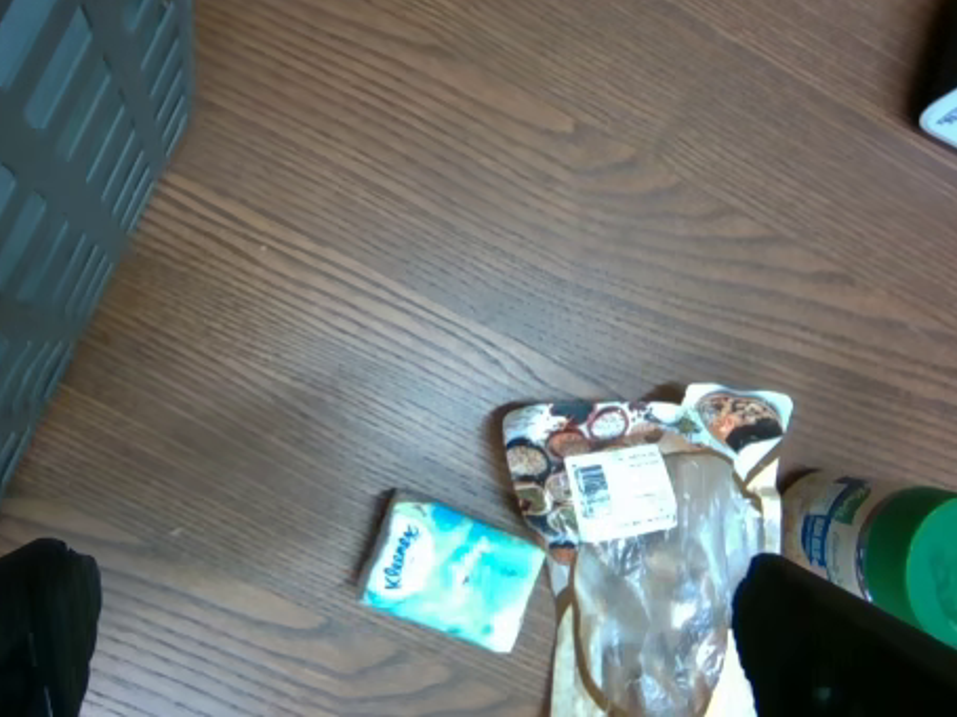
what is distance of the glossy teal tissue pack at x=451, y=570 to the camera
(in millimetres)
It's roughly 309 mm from the lens.
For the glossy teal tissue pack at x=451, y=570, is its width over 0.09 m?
no
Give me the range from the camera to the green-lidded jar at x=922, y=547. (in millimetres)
Depth: 288 mm.
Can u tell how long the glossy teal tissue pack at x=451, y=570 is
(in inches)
About 2.9 in, I think.
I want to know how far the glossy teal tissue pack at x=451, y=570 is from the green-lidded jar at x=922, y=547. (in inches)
I'd say 7.9 in.
